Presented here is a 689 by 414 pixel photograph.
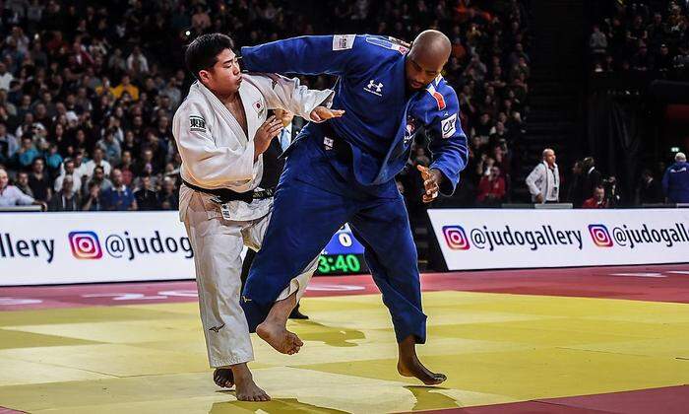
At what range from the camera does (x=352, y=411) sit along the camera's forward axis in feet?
17.6

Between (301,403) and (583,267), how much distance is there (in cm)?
1271

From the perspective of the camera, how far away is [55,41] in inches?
836

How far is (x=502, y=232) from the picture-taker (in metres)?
17.3

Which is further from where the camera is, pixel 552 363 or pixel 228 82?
pixel 552 363

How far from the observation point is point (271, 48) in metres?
5.90

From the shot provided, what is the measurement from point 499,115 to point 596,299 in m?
11.8

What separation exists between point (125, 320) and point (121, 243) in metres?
4.89

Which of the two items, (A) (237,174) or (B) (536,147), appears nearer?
(A) (237,174)

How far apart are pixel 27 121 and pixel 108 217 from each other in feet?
14.3

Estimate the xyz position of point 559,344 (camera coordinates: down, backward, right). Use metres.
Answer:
(0.99, -8.11, 1.55)

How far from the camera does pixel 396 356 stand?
7.57m

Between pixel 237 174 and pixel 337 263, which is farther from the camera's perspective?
pixel 337 263

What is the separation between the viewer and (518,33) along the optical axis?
2662 centimetres

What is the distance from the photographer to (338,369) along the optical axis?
22.8 ft

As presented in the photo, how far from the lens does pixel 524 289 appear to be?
13.9m

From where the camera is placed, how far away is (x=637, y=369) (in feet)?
22.2

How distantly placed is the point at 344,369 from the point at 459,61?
63.2 ft

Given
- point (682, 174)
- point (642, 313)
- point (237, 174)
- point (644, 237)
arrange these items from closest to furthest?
point (237, 174), point (642, 313), point (644, 237), point (682, 174)

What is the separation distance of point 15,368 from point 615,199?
1611 cm

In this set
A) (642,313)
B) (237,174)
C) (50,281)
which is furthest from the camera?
(50,281)

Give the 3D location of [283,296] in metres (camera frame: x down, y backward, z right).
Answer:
(0.46, -5.84, -0.31)

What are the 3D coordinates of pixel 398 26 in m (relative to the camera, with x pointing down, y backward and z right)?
(-4.17, -25.95, 1.24)
